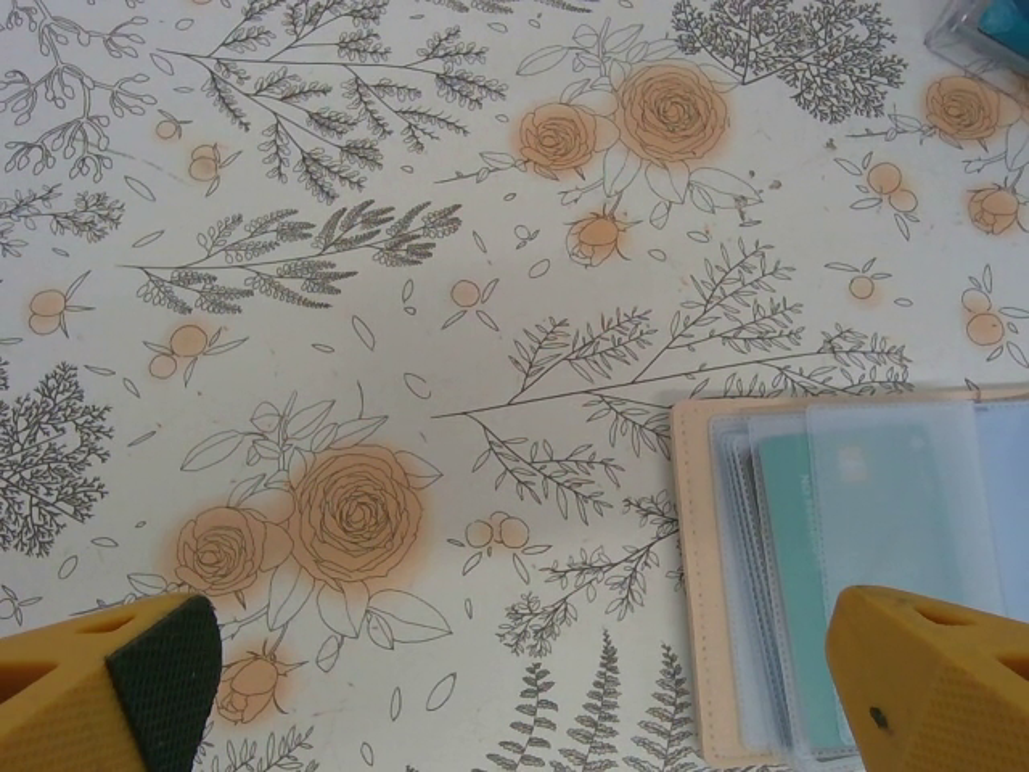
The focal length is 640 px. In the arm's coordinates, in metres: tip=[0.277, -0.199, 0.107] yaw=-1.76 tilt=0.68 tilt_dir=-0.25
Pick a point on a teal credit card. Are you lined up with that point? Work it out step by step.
Teal credit card: pixel (783, 457)
Spot straight below the gripper: (507, 581)
Offset right in the image ≈ 0.083 m
Offset up in the image ≈ 0.034 m
Image right, in the arm's axes = (cos(yaw), sin(yaw)) = (cos(-1.76), sin(-1.76)) = (-0.188, -0.982)
Image up, in the arm's axes = (-sin(yaw), cos(yaw)) = (0.982, -0.188)
Move = offset right × image right + offset up × image up = 0.083 × (-0.188, -0.982) + 0.034 × (0.982, -0.188) = (0.018, -0.088) m
New position = tip + move = (0.277, -0.199) + (0.018, -0.088) = (0.295, -0.287) m
Distance to move = √(0.018² + (-0.088)²) = 0.090 m
Lined up (within 0.02 m)? 0.090 ≥ 0.02, so no
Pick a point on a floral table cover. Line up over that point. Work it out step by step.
Floral table cover: pixel (373, 277)
Spot straight below the gripper: (507, 581)
Offset right in the image ≈ -0.042 m
Offset up in the image ≈ 0.097 m
Image right, in the arm's axes = (cos(yaw), sin(yaw)) = (cos(-1.76), sin(-1.76)) = (-0.188, -0.982)
Image up, in the arm's axes = (-sin(yaw), cos(yaw)) = (0.982, -0.188)
Move = offset right × image right + offset up × image up = -0.042 × (-0.188, -0.982) + 0.097 × (0.982, -0.188) = (0.103, 0.023) m
New position = tip + move = (0.277, -0.199) + (0.103, 0.023) = (0.380, -0.176) m
Distance to move = √(0.103² + 0.023²) = 0.106 m
Lined up already (within 0.02 m)? 0.106 ≥ 0.02, so no
